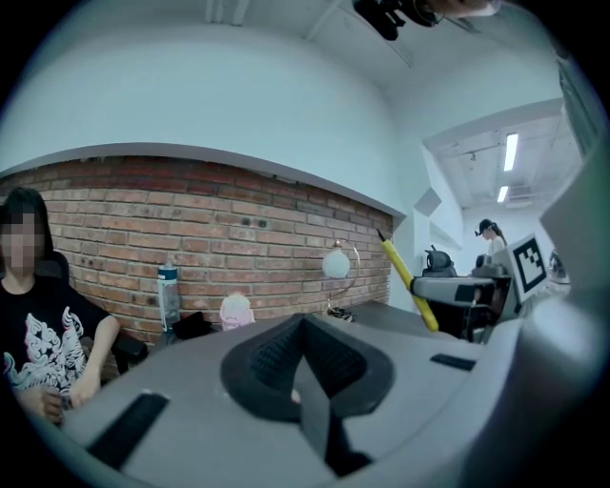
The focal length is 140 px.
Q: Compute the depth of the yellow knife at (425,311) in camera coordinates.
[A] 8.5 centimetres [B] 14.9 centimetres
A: B
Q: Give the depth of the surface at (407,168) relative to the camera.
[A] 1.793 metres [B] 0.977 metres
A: B
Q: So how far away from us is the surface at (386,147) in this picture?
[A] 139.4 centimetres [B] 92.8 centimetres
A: B
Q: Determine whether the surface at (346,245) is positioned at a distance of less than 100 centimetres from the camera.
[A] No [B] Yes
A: B
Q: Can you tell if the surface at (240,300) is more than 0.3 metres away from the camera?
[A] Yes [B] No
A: A
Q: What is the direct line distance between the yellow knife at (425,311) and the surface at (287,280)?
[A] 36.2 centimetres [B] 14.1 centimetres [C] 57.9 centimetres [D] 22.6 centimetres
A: C
